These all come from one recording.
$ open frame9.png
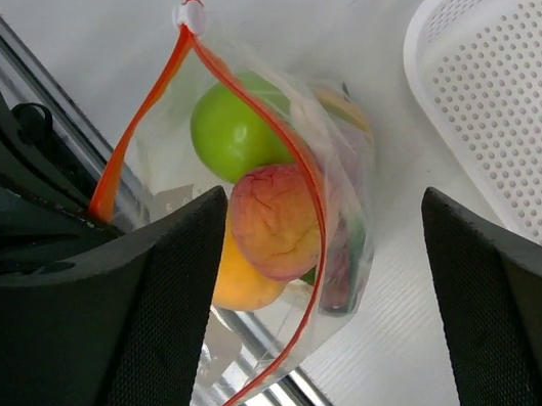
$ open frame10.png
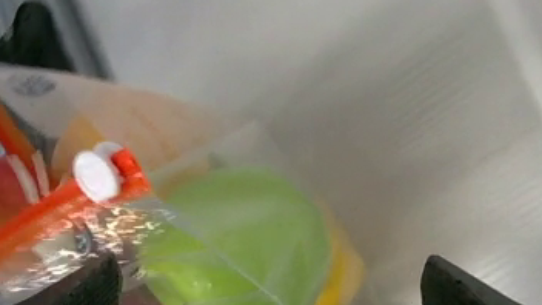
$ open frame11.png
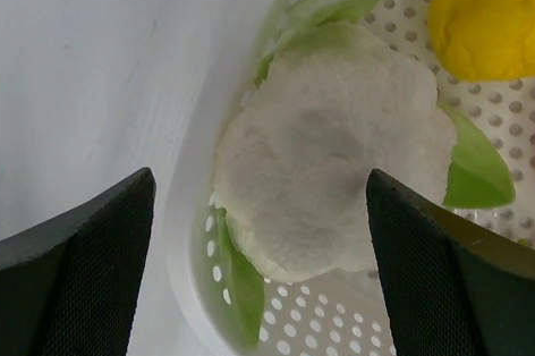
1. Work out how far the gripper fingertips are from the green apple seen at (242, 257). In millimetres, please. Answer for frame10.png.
91 millimetres
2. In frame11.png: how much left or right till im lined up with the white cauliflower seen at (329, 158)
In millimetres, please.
right by 25 millimetres
